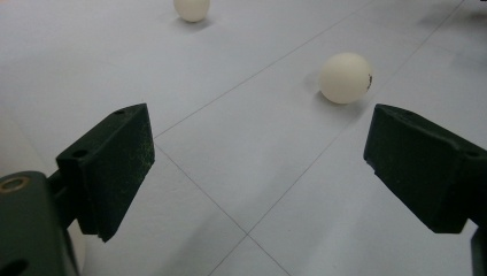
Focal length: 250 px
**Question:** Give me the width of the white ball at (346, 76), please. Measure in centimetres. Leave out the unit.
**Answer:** 3.7

